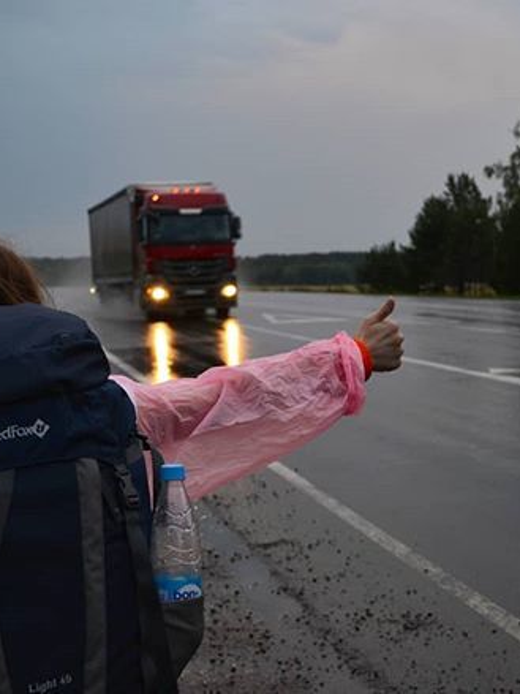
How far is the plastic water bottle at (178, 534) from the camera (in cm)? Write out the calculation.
Edge pixels: (168, 463), (180, 602)
Real size ≈ 25.7 cm
Apparent size = √((180 − 168)² + (602 − 463)²) = 140 px
Focal length ≈ 1100 px
Depth = focal length × real size ÷ apparent size = 1100 × 25.7 ÷ 140 = 201.9 cm
